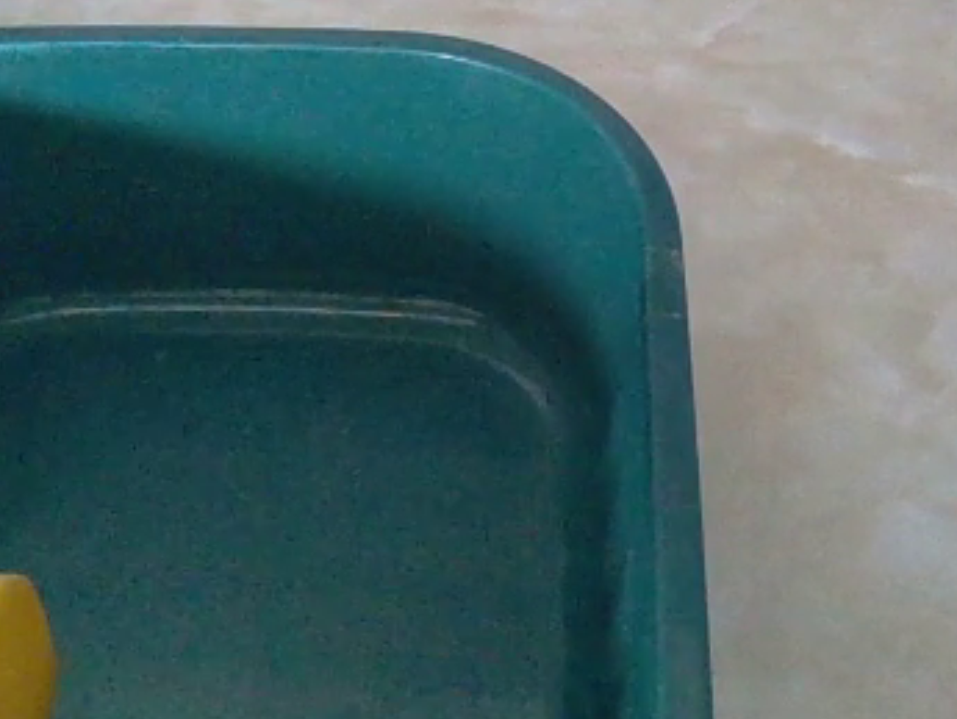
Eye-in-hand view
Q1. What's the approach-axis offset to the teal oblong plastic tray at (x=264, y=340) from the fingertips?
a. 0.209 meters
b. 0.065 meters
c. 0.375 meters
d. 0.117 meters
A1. d.

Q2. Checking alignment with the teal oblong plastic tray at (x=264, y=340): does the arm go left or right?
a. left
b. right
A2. a.

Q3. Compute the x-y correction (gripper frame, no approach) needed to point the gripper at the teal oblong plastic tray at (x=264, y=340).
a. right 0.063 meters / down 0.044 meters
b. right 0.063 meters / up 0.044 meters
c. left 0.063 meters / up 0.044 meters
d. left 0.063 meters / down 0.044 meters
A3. d.

